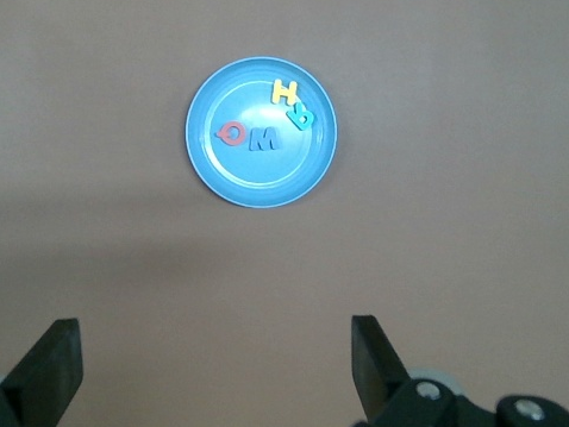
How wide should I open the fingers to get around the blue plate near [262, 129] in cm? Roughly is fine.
approx. 20 cm
